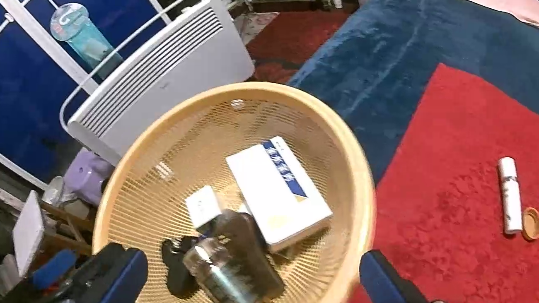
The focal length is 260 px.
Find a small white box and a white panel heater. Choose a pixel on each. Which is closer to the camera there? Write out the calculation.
Small white box: pixel (204, 204), depth ≈ 29.5 cm
White panel heater: pixel (163, 78), depth ≈ 85.0 cm
Comparison: 29.5 < 85.0
Closer: small white box
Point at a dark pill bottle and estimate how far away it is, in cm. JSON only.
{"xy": [229, 280], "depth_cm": 21.1}
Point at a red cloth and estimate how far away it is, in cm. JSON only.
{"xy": [461, 152], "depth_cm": 23.0}
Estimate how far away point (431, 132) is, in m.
0.255
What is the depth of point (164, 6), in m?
1.292
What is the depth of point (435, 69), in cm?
29.4
